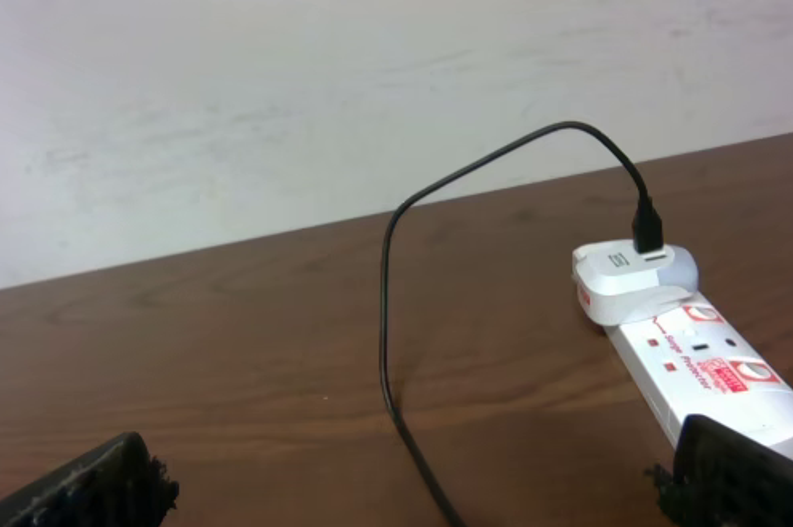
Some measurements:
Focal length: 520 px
What is the separation between the fingertips and the white adapter at (633, 285)? Report lengths in inches. A rough figure will do. -> roughly 10 inches
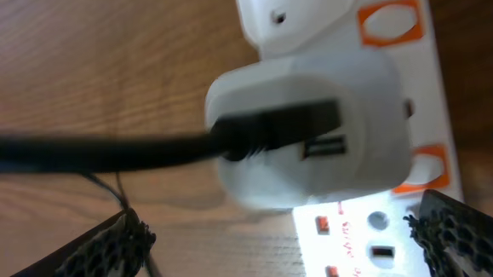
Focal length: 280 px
What is the separation between the fingertips and the white adapter at (292, 1)? Report lengths in inches. A rough figure will do. -> roughly 3 inches
